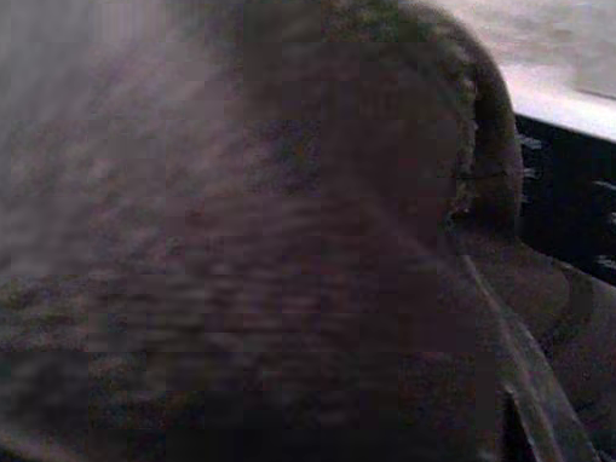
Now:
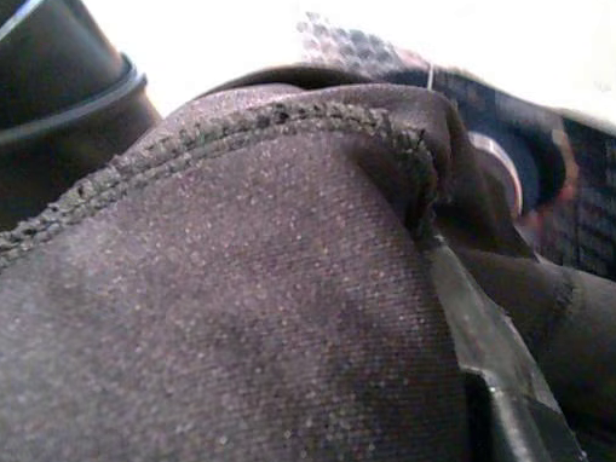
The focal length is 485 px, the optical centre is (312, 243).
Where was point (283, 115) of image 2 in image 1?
moved
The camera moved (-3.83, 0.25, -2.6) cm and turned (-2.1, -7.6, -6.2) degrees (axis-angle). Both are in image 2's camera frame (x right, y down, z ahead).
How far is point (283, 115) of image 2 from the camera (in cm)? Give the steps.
Same point in image 1: it moved, so can't triangulate
Estimated depth ~ 6.3 cm
